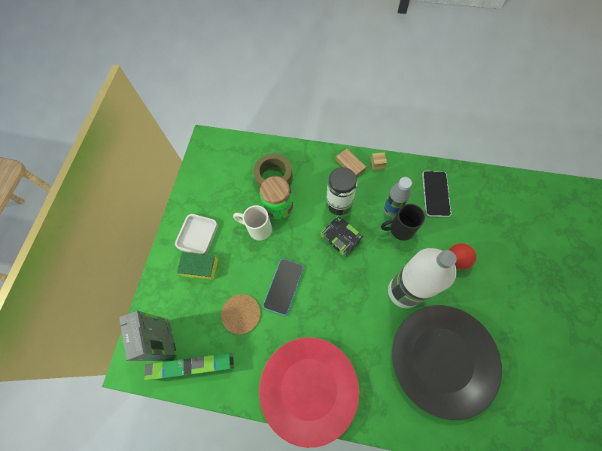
Between pixel (147, 230) and the phone at (436, 194), the nearer to the camera turns out to be the phone at (436, 194).
The depth of the block at (351, 162) is 1.023 metres.
From the camera's viewpoint, the farther of the bottle at (397, 197) and the cube at (378, 161) is the cube.
In the real scene, pixel (375, 158) and the cube at (378, 161) are separated by 0.013 metres, point to point.
